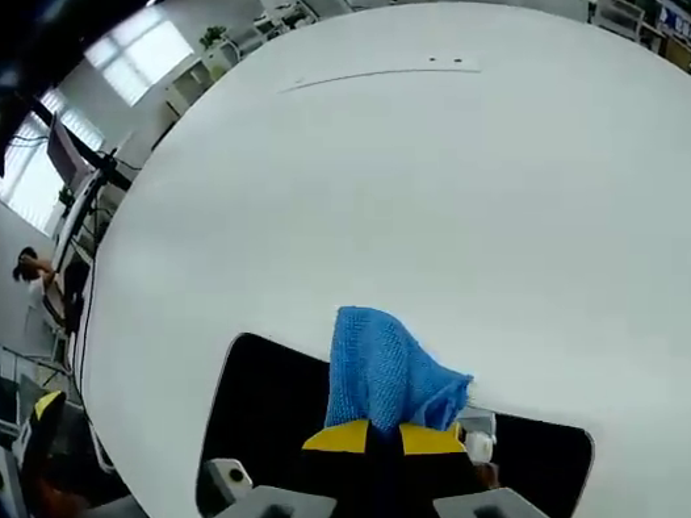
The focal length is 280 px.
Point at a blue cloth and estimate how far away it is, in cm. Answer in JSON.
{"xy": [386, 380], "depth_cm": 11.0}
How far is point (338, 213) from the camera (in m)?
0.192
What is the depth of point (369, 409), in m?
0.109
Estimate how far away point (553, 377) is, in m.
0.116
